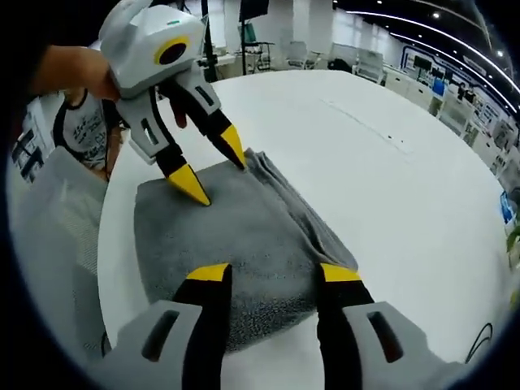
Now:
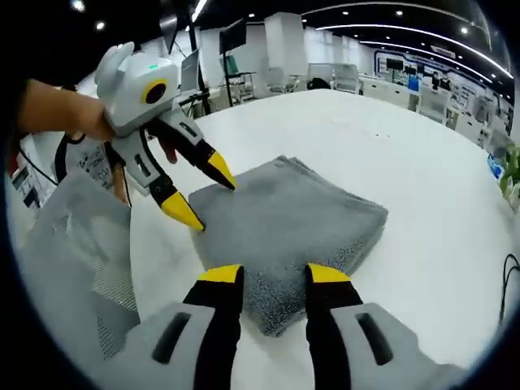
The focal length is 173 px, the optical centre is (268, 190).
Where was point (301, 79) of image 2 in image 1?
[322, 57]
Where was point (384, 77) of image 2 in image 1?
[410, 73]
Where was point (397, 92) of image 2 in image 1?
[421, 91]
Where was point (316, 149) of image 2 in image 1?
[308, 141]
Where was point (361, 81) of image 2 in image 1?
[385, 72]
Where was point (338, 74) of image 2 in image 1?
[362, 59]
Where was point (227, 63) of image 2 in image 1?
[245, 31]
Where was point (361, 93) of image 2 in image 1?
[383, 83]
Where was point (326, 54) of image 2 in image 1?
[353, 37]
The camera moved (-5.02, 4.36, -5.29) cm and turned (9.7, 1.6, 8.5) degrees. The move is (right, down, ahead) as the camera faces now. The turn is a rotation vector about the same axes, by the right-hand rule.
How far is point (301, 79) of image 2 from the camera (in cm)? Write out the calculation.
Same point in image 1: (322, 57)
Lens distortion: too large to triangulate
Depth by eye: about 283.2 cm
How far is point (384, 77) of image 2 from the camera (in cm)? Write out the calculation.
Same point in image 1: (410, 73)
Lens distortion: too large to triangulate
Depth by eye: about 360.3 cm
